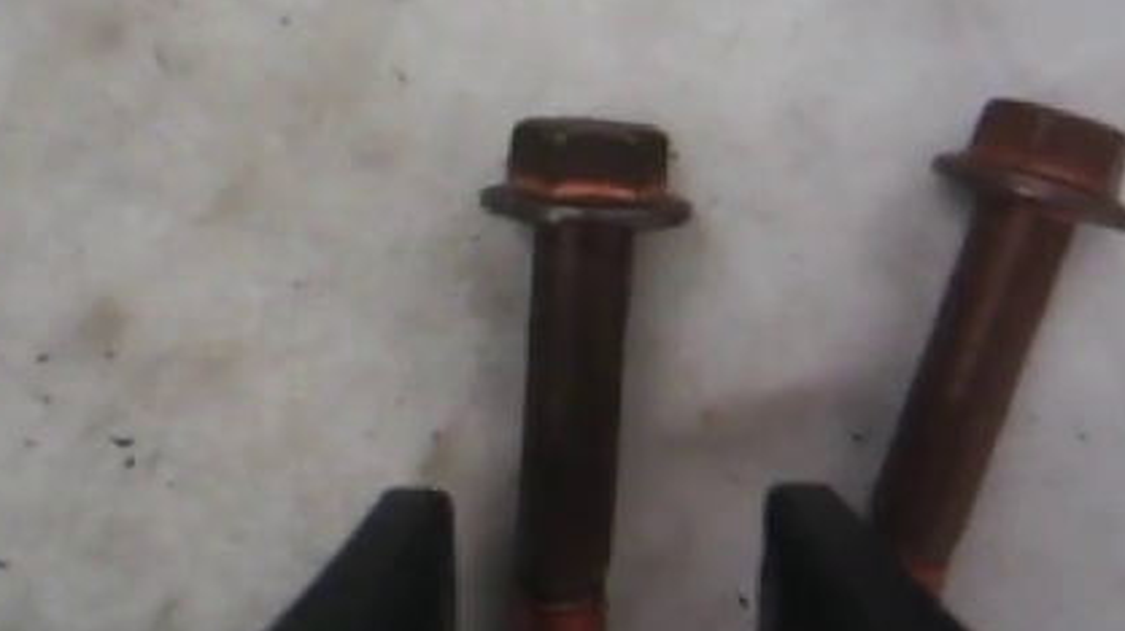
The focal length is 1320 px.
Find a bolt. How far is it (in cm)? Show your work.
Pixel: (1045, 168)
Opposite edges: (874, 490), (1079, 116)
Apparent size = sqrt((1079 - 874)^2 + (490 - 116)^2) = 426 px
Actual size: about 4.4 cm
Depth = focal length * actual size / apparent size = 1320 * 4.4 / 426 = 13.6 cm
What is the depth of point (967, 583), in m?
0.144
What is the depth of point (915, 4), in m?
0.141
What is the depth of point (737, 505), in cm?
14.1
